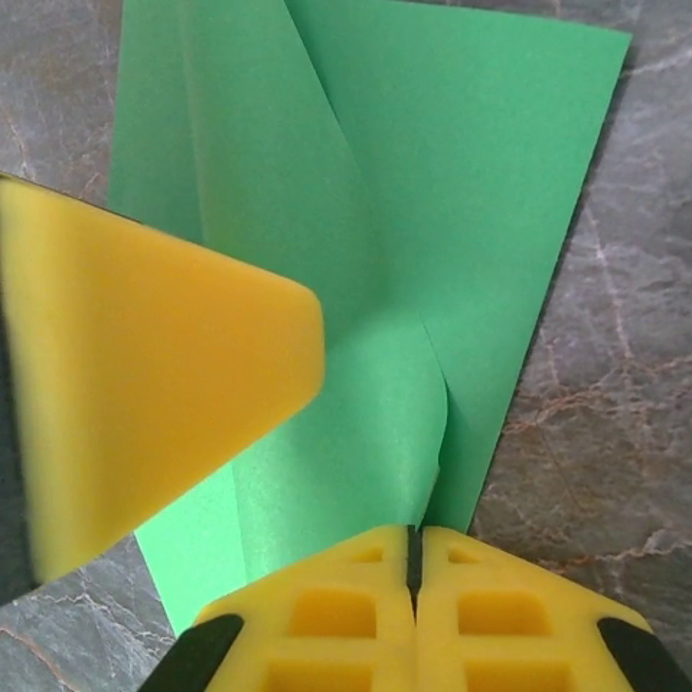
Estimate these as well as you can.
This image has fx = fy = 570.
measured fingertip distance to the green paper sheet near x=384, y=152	6 cm
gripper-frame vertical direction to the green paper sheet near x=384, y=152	up
